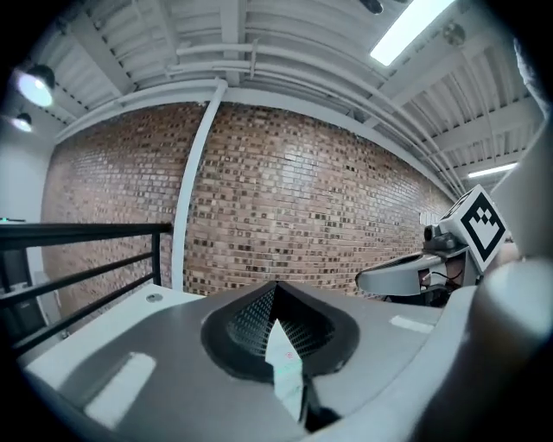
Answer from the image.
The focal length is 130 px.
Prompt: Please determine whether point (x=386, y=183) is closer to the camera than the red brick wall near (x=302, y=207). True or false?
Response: False.

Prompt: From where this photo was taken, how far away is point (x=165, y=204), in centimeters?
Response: 100.3 centimeters.

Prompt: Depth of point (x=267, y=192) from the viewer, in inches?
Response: 46.0 inches.

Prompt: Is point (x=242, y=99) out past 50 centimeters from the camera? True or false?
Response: True.

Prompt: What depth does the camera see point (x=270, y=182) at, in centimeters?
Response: 117.6 centimeters.

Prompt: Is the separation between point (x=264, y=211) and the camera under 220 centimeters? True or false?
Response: True.

